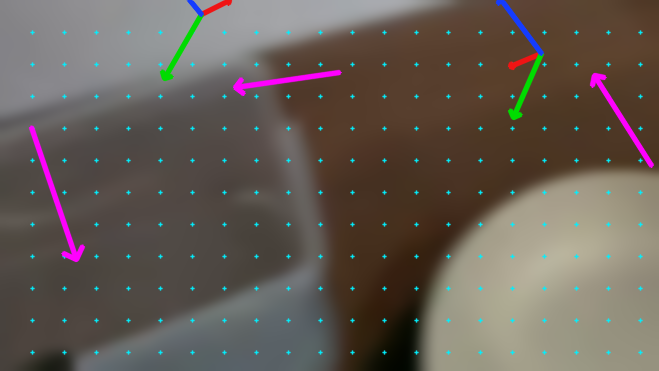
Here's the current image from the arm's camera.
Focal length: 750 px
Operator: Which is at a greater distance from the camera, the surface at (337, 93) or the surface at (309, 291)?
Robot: The surface at (337, 93)
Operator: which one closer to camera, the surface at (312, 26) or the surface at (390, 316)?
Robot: The surface at (390, 316)
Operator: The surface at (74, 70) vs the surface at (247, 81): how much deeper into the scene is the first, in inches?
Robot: 6.9 inches
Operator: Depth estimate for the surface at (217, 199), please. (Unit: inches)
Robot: 21.4 inches
